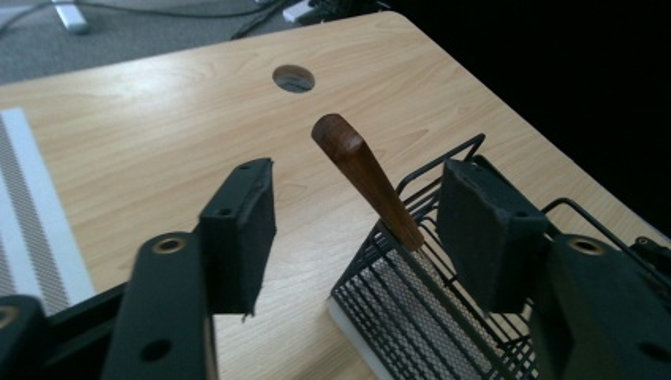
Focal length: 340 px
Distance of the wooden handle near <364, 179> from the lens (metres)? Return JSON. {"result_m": 0.106}
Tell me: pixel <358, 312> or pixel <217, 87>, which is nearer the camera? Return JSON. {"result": "pixel <358, 312>"}
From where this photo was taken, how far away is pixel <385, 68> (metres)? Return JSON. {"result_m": 0.449}
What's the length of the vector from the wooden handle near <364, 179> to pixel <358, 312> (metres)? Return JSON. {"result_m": 0.166}
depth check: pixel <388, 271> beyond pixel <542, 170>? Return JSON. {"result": false}
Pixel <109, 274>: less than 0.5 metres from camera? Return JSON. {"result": true}
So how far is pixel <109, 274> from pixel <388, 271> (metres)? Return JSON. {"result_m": 0.204}
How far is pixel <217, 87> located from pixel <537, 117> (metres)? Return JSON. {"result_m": 0.882}
